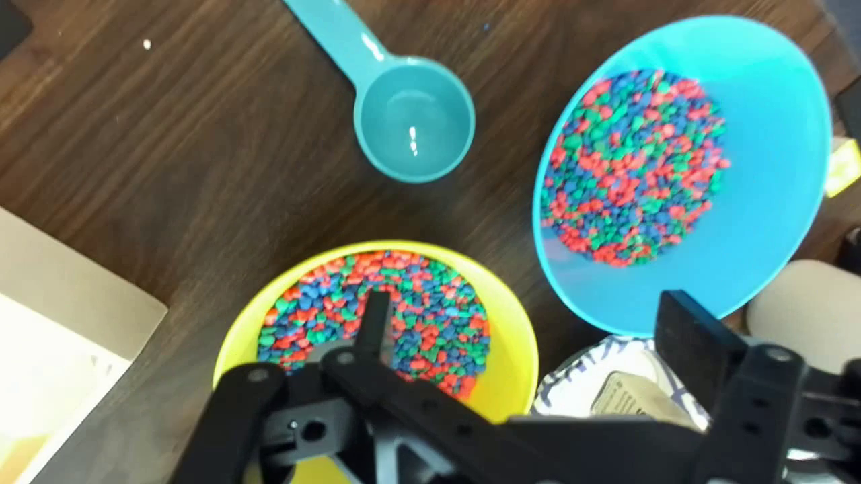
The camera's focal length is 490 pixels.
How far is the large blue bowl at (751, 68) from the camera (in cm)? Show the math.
Real size ≈ 17.3 cm
Edge pixels: (569, 307), (794, 44)
Size in the image = √((794 - 569)² + (307 - 44)²) = 346 px
Distance = focal length · real size / size in the image = 490 · 17.3 / 346 = 24.5 cm
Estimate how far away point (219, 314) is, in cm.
30.8
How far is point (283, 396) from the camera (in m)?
0.106
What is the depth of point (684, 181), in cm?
31.5
